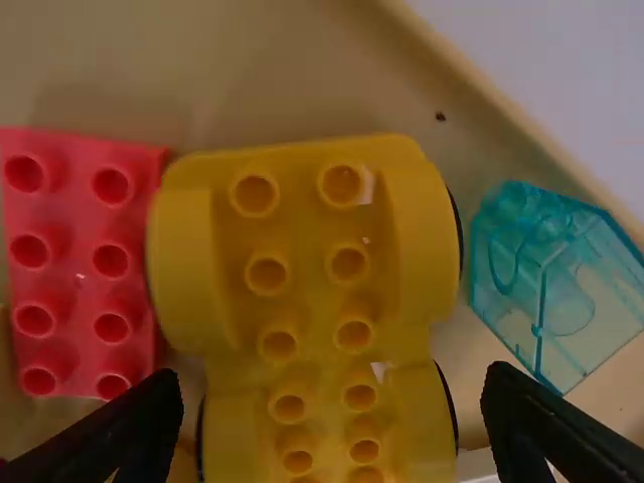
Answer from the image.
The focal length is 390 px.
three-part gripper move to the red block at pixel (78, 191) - 5.4 cm left, 4.6 cm up and 1.0 cm forward.
